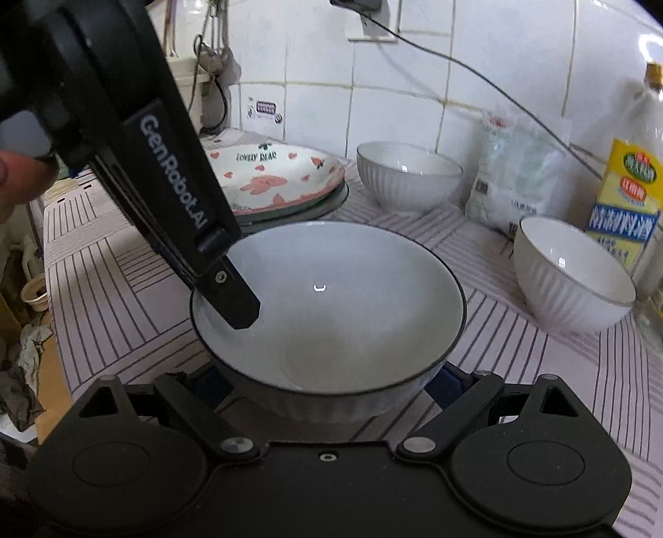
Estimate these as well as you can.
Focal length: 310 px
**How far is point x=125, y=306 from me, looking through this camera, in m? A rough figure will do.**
About 0.21m

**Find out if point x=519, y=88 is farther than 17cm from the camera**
Yes

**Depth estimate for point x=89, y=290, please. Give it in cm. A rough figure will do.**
About 22cm

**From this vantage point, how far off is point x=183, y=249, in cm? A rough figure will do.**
About 8cm

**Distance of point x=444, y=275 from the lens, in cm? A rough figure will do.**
About 13cm

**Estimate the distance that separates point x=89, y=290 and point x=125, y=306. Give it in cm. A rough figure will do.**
About 6cm

